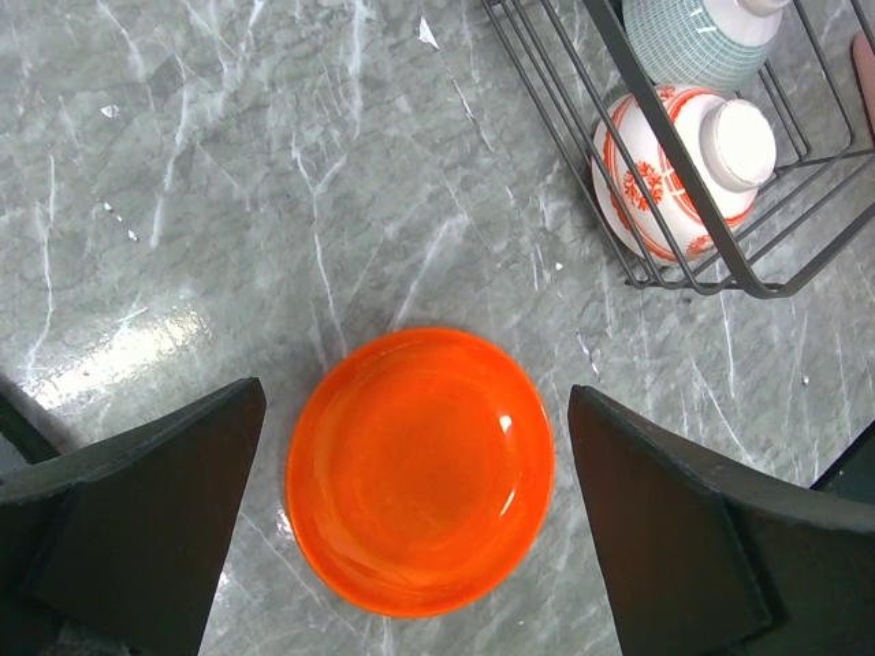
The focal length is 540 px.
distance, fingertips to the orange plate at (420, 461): 15.3 centimeters
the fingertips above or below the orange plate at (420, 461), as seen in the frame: above
